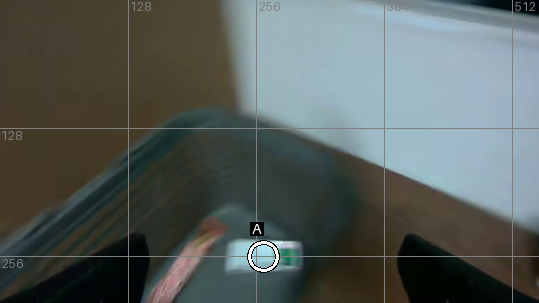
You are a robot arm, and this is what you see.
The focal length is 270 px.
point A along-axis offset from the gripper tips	11.9 in
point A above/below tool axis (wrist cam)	Down by 12.9 in
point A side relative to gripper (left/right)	Left
